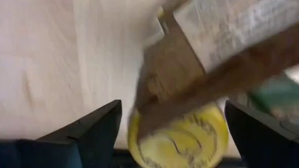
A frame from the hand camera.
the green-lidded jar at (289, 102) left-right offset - Right 8.0 cm
